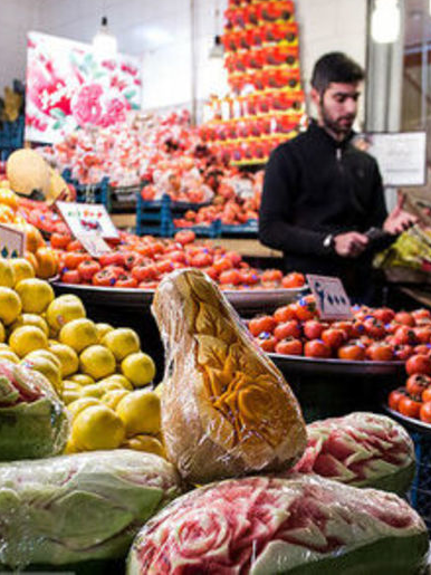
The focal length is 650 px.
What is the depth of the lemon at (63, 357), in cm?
166.8
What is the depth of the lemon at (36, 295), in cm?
186.7
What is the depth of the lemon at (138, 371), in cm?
168.5
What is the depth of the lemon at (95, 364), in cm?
167.7
